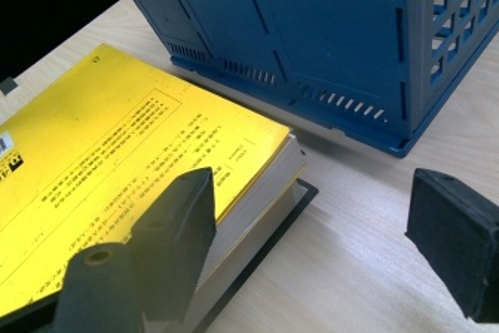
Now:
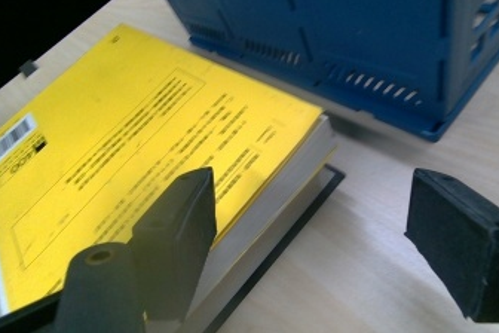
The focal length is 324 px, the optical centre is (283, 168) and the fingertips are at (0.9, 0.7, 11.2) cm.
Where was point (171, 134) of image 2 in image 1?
[148, 152]
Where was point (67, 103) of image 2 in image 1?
[45, 121]
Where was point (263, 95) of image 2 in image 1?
[236, 115]
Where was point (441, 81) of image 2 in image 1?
[404, 101]
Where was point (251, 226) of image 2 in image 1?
[223, 241]
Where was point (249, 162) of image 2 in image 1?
[220, 179]
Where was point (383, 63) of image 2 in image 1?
[352, 83]
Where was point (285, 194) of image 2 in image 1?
[257, 209]
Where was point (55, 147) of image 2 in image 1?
[32, 166]
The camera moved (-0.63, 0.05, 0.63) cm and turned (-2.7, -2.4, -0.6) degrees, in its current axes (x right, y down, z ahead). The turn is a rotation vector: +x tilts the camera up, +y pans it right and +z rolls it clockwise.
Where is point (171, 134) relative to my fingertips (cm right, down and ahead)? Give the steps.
In image 1: (148, 152)
Lens distortion: small
Without the rotation = (148, 152) rotated by (2.7, 2.4, 0.6) degrees = (163, 136)
Disparity in x = 163 − 171 = -8 px, too small to triangulate
Depth ≈ 15.8 cm
Right of the camera = (x − centre x) × depth ÷ focal length = (171 − 283) × 15.8 ÷ 324 = -5.5 cm
Down from the camera = (y − centre y) × depth ÷ focal length = (134 − 168) × 15.8 ÷ 324 = -1.7 cm
From the fingertips = (right, down, depth) − fingertips = (-5.5, -1.7, 15.8) − (0.9, 0.7, 11.2) = (-6.4, -2.4, 4.6) cm
Would the fingertips close on that exact spot? no
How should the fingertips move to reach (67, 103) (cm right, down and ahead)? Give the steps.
In image 1: (45, 121)
Lens distortion: small
Without the rotation = (45, 121) rotated by (2.7, 2.4, 0.6) degrees = (64, 105)
Disparity in x = 64 − 67 = -3 px, too small to triangulate
Depth ≈ 21.5 cm
Right of the camera ≈ -14.5 cm
Down from the camera ≈ -4.4 cm
From the fingertips = (right, down, depth) − fingertips = (-14.5, -4.4, 21.5) − (0.9, 0.7, 11.2) = (-15.4, -5.1, 10.3) cm
Would the fingertips close on that exact spot? no
